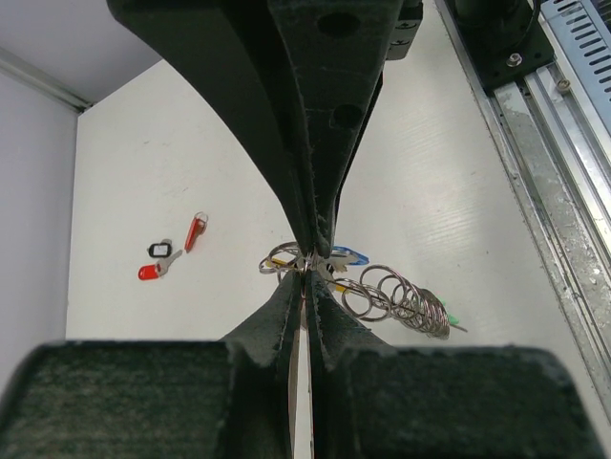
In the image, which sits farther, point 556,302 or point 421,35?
point 421,35

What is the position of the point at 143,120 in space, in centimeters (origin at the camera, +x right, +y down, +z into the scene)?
(-29.5, -20.4, 67.6)

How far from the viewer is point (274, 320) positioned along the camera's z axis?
92 mm

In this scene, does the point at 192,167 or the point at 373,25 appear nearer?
the point at 373,25

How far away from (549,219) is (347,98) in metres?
0.34

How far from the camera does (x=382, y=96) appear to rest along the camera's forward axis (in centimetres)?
45.6

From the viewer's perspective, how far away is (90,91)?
0.81m

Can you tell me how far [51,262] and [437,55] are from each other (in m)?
0.71

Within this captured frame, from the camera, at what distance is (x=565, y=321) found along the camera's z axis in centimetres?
31.7

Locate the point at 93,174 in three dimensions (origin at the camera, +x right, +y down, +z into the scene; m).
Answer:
(-0.407, -0.112, 0.710)

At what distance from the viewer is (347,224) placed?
43.7cm

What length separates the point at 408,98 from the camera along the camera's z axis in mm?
440

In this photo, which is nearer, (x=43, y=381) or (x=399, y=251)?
(x=43, y=381)

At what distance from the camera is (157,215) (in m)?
0.59

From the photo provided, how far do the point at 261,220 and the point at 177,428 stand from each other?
0.47 m

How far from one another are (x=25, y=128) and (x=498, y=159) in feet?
2.67

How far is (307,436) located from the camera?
0.40 m
